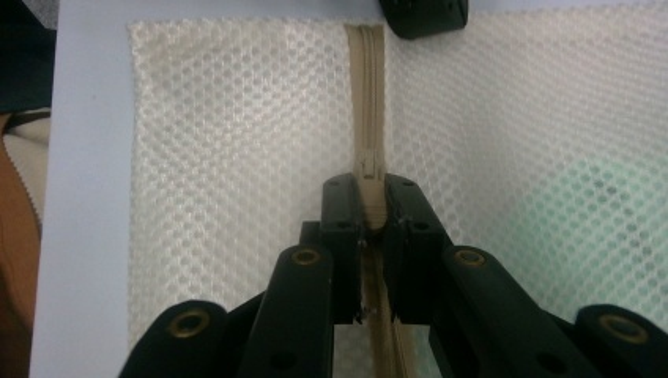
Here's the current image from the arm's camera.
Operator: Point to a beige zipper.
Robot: [367, 148]
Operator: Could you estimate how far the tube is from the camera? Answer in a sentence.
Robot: I can't spot any tube.
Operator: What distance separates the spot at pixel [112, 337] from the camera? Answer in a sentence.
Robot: It's 11.0 cm away.
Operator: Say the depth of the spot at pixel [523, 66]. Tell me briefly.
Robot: 13.3 cm from the camera.
